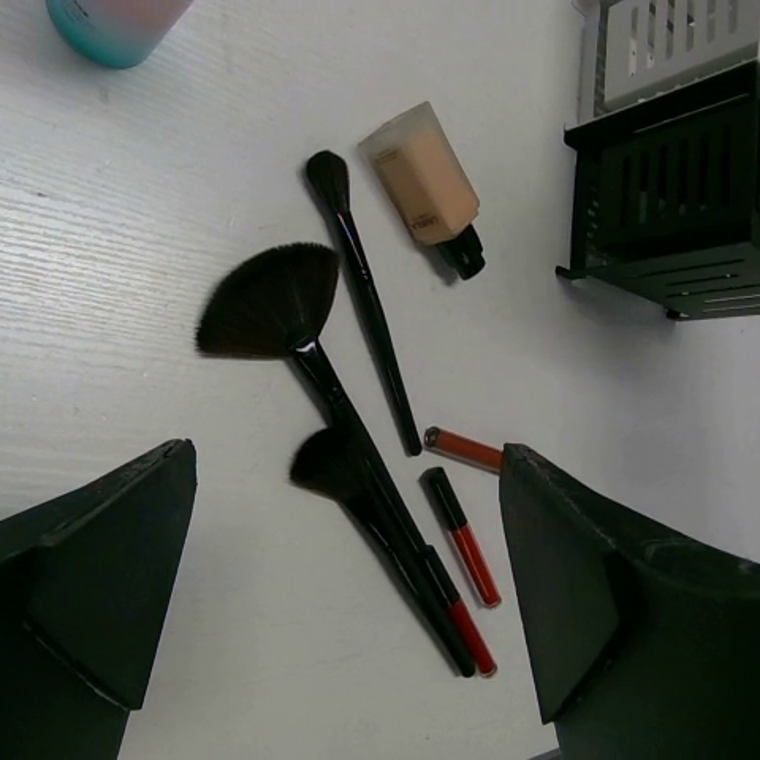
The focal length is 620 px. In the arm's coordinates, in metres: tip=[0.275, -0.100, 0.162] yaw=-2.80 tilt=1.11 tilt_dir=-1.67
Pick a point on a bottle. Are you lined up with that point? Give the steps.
Bottle: pixel (412, 157)
Where the gripper would land if lowered straight down: (130, 441)
Gap right in the picture ≈ 0.130 m
Gap up in the picture ≈ 0.147 m
Picture right, in the arm's axes = (cos(yaw), sin(yaw)) = (cos(-2.80), sin(-2.80)) = (-0.942, -0.335)
Picture up, in the arm's axes = (-sin(yaw), cos(yaw)) = (0.335, -0.942)
Move = gap right × picture right + gap up × picture up = 0.130 × (-0.942, -0.335) + 0.147 × (0.335, -0.942) = (-0.073, -0.182) m
Goal = tip + move = (0.275, -0.100) + (-0.073, -0.182) = (0.202, -0.282) m
Length of the move = √((-0.073)² + (-0.182)²) = 0.196 m
Lined up (within 0.02 m)? 0.196 ≥ 0.02, so no
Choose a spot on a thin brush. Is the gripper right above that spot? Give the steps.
Thin brush: pixel (326, 173)
Where the gripper would land if lowered straight down: (130, 441)
Gap right in the picture ≈ 0.089 m
Gap up in the picture ≈ 0.134 m
Picture right, in the arm's axes = (cos(yaw), sin(yaw)) = (cos(-2.80), sin(-2.80)) = (-0.942, -0.335)
Picture up, in the arm's axes = (-sin(yaw), cos(yaw)) = (0.335, -0.942)
Move = gap right × picture right + gap up × picture up = 0.089 × (-0.942, -0.335) + 0.134 × (0.335, -0.942) = (-0.039, -0.156) m
Goal = tip + move = (0.275, -0.100) + (-0.039, -0.156) = (0.236, -0.256) m
Length of the move = √((-0.039)² + (-0.156)²) = 0.161 m
Lined up (within 0.02 m)? 0.161 ≥ 0.02, so no
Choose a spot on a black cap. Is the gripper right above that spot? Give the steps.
Black cap: pixel (461, 252)
Where the gripper would land if lowered straight down: (130, 441)
Gap right in the picture ≈ 0.177 m
Gap up in the picture ≈ 0.107 m
Picture right, in the arm's axes = (cos(yaw), sin(yaw)) = (cos(-2.80), sin(-2.80)) = (-0.942, -0.335)
Picture up, in the arm's axes = (-sin(yaw), cos(yaw)) = (0.335, -0.942)
Move = gap right × picture right + gap up × picture up = 0.177 × (-0.942, -0.335) + 0.107 × (0.335, -0.942) = (-0.131, -0.160) m
Goal = tip + move = (0.275, -0.100) + (-0.131, -0.160) = (0.144, -0.260) m
Length of the move = √((-0.131)² + (-0.160)²) = 0.207 m
Lined up (within 0.02 m)? 0.207 ≥ 0.02, so no
